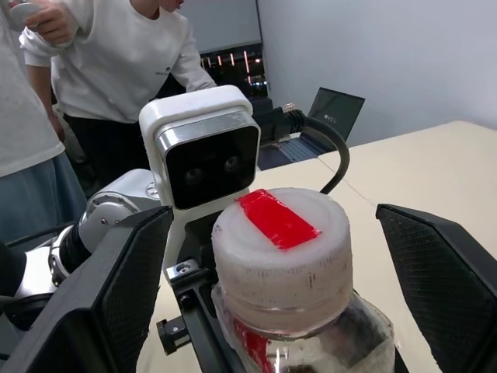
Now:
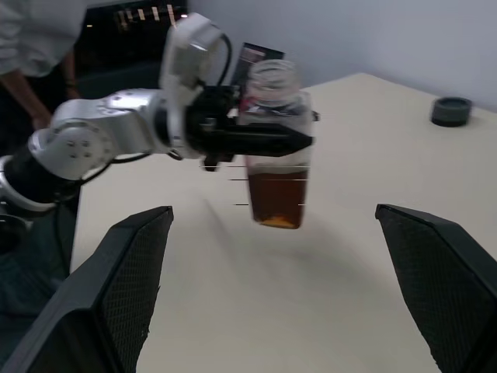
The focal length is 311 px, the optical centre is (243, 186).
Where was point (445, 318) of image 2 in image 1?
on the gripper
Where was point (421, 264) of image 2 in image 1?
on the gripper
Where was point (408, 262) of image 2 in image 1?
on the gripper
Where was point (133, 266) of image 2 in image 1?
on the gripper
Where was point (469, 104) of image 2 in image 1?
out of view
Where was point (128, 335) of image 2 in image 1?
on the gripper
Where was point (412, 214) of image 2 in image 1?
on the gripper
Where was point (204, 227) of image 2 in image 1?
hidden
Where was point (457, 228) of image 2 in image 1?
on the gripper
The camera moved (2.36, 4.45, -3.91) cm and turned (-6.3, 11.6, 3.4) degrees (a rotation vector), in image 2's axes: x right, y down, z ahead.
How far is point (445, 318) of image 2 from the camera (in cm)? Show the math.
Same point in image 1: it moves with the camera, so can't triangulate
Estimated depth ≈ 6.9 cm
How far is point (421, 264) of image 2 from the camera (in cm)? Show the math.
Same point in image 1: it moves with the camera, so can't triangulate
Estimated depth ≈ 7.8 cm
